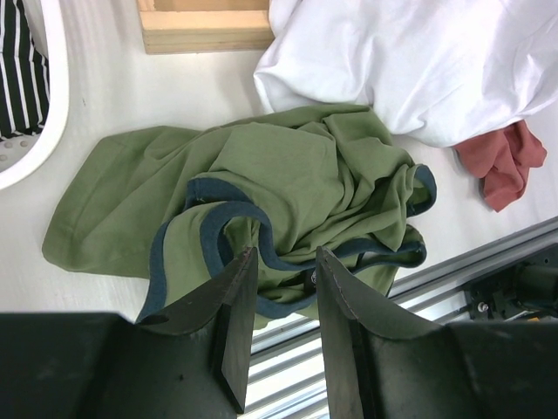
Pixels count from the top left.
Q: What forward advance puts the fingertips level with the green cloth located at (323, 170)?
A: 14.9 cm
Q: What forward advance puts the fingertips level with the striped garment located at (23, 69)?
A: 17.7 cm
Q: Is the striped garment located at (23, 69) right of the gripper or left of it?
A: left
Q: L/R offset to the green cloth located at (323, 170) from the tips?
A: 3.4 cm to the right
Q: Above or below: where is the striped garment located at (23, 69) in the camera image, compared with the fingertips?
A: above
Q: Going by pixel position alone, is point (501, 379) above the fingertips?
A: no
